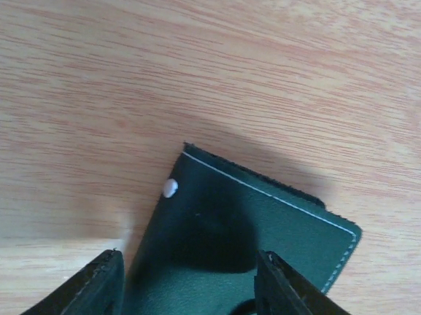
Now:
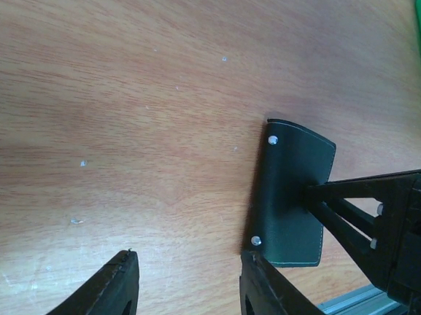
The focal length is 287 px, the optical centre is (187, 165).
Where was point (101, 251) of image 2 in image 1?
out of view
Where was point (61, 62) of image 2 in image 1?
out of view
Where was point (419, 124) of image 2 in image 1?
out of view
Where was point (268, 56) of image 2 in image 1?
out of view
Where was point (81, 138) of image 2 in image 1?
out of view
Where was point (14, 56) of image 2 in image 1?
out of view
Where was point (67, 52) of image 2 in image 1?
out of view
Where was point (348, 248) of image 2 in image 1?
moved
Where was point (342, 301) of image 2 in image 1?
out of view
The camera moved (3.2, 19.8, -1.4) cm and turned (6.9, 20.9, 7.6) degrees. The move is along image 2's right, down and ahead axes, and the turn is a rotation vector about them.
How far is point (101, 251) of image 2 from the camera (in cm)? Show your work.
Match in image 1: out of view, so can't triangulate
Depth ~ 15.1 cm
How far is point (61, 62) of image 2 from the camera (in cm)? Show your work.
Match in image 1: out of view, so can't triangulate
Depth ~ 13.4 cm
